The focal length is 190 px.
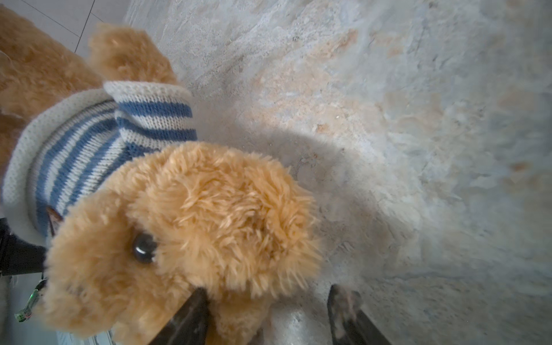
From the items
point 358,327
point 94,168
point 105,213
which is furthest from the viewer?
point 94,168

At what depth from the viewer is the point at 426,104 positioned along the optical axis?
0.349 feet

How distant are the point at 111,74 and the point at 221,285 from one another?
5.00 inches

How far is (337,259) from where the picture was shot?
116 mm

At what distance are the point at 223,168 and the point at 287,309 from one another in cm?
9.5

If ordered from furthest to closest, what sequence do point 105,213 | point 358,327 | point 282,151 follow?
1. point 282,151
2. point 105,213
3. point 358,327

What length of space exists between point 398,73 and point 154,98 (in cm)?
14.7

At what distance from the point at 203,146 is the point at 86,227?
0.202ft

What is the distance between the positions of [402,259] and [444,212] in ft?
0.10

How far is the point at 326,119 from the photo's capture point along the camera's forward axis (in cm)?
13.5

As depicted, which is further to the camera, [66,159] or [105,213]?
[66,159]

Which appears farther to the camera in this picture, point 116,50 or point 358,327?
point 116,50

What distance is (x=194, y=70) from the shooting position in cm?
23.9

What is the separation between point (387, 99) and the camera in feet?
0.38

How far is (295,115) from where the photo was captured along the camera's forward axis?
0.15 metres

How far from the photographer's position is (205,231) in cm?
8.5

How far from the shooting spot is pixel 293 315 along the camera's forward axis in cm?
12.3

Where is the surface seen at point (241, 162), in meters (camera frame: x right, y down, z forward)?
(-0.012, -0.010, 0.094)

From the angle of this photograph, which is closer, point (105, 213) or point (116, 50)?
point (105, 213)

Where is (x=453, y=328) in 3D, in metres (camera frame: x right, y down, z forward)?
(0.083, 0.059, 0.086)

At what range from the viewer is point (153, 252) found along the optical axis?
0.09 metres

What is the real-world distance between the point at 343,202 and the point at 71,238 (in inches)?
5.45

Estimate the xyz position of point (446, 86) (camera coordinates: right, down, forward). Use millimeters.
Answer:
(96, -49, 103)
